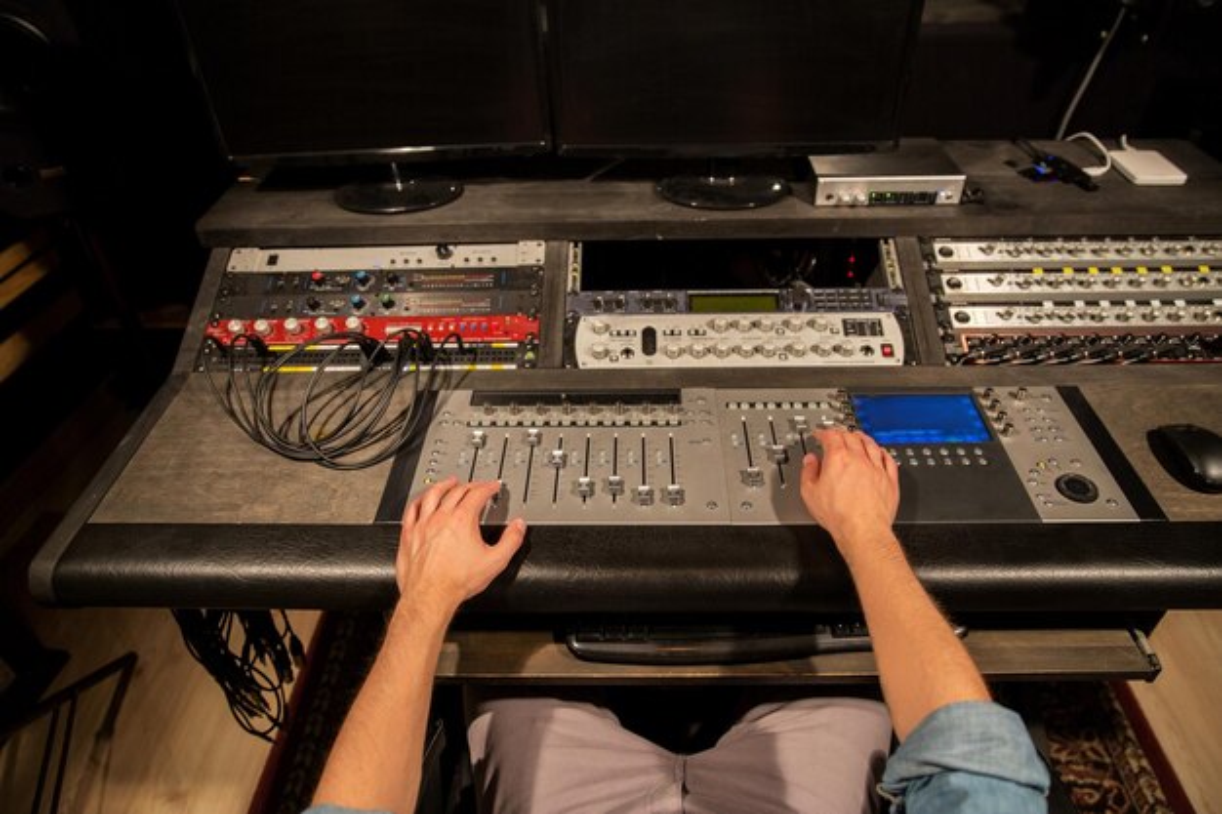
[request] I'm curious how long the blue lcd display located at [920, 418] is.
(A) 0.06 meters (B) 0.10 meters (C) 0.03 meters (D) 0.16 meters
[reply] D
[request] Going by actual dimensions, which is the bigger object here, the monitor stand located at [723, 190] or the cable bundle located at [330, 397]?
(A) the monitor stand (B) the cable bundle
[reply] B
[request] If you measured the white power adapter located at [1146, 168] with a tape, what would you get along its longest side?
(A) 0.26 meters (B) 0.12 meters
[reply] B
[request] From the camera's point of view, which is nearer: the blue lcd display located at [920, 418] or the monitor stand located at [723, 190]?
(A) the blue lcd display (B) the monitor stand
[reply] A
